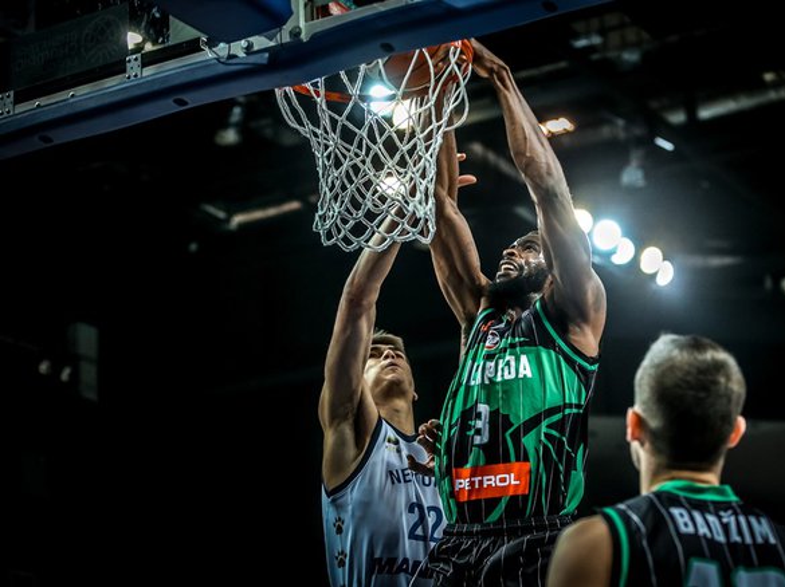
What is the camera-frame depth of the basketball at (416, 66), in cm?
393.8
